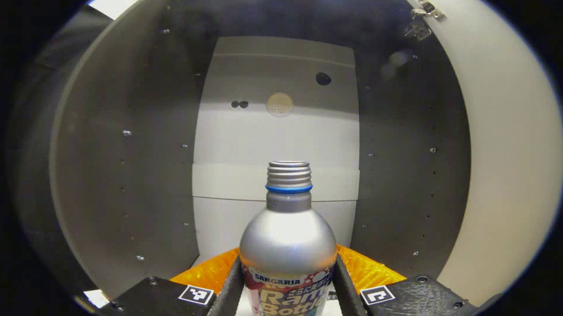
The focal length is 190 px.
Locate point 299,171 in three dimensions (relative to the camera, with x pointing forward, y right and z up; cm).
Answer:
(10.2, 1.0, -0.9)

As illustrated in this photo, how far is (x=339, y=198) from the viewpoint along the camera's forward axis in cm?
35.1

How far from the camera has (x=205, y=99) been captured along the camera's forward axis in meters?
0.346

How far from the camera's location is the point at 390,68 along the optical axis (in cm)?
25.3

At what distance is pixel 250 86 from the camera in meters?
0.357

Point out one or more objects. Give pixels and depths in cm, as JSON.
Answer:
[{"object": "bottle", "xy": [288, 261], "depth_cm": 8.3}]

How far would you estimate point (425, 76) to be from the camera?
0.174 metres

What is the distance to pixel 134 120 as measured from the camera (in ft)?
0.520

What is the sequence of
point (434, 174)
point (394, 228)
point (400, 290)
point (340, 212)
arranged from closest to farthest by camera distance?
point (400, 290) < point (434, 174) < point (394, 228) < point (340, 212)

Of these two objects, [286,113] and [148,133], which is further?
[286,113]

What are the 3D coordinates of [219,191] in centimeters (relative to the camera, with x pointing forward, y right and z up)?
(32.9, -11.6, -6.9)

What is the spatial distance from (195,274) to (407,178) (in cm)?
27.1

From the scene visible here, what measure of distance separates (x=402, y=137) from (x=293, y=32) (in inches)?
14.60

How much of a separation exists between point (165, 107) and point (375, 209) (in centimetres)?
38.2

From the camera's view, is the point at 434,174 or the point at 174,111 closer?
the point at 434,174

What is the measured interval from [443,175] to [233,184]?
0.325 metres

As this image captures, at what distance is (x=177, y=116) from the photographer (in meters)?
0.265

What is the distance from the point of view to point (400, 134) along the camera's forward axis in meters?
0.241
